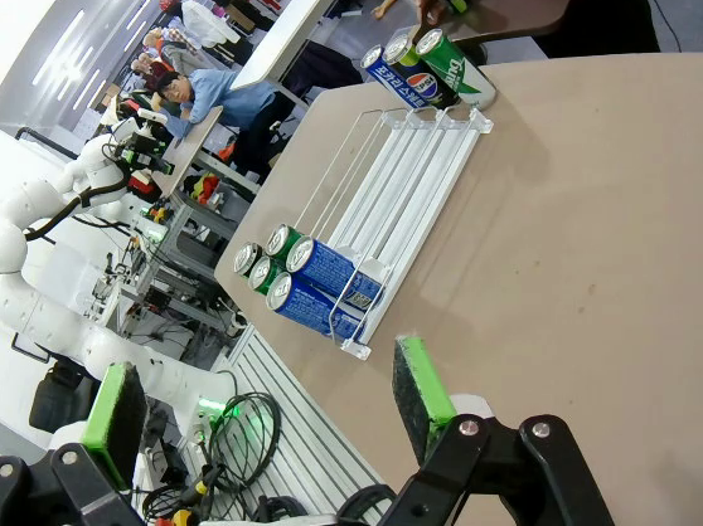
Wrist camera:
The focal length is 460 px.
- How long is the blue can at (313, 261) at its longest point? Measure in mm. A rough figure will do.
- Around 132 mm long.
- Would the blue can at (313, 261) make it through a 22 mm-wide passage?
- Nope
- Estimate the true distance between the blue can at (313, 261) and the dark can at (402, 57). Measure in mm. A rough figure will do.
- My estimate is 343 mm.
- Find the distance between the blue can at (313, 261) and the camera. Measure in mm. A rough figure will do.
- Roughly 558 mm.
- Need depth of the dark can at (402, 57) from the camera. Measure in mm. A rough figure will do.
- Somewhere near 646 mm.
